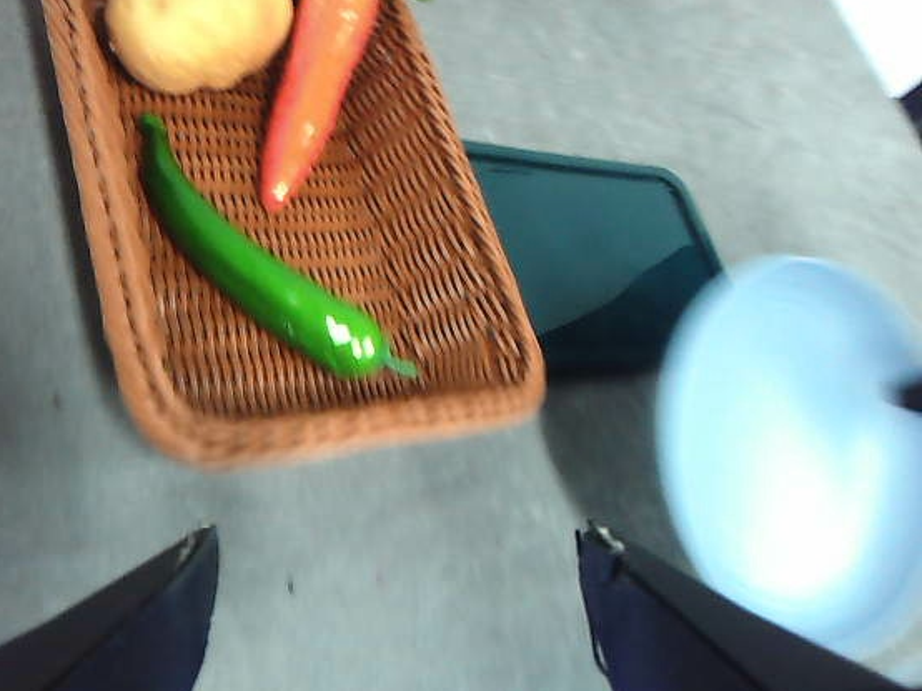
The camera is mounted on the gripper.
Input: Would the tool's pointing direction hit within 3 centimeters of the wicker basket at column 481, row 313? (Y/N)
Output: N
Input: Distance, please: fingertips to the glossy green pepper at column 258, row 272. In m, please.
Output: It's 0.23 meters.
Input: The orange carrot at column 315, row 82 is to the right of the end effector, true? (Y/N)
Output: N
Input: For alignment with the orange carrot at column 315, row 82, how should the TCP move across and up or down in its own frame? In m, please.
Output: The gripper should go 0.04 meters left and 0.09 meters up.
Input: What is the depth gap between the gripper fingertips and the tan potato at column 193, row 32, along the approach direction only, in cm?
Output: Looks like 26 centimeters.
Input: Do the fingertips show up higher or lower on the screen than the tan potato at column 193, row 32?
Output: In the photo, the fingertips appear lower than the tan potato at column 193, row 32.
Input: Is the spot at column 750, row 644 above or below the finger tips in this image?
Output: The spot at column 750, row 644 appears below the finger tips in the image.
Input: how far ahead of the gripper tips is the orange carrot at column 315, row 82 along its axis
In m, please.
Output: Close to 0.29 meters.
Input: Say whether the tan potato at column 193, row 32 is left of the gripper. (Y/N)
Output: Y
